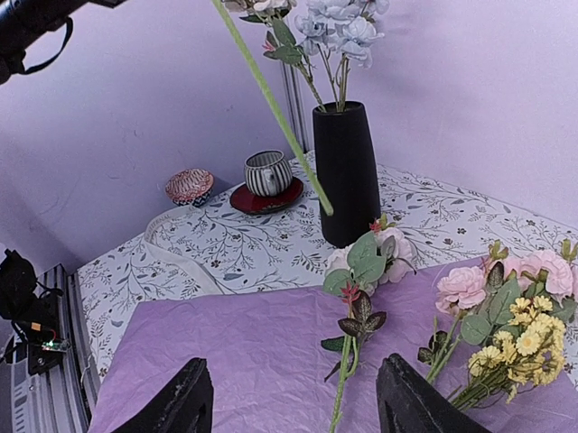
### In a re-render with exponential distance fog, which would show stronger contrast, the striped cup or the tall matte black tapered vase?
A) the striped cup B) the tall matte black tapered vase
B

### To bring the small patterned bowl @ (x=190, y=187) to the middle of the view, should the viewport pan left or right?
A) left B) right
A

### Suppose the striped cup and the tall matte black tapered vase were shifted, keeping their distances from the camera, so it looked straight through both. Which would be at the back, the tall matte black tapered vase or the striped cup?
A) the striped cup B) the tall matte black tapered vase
A

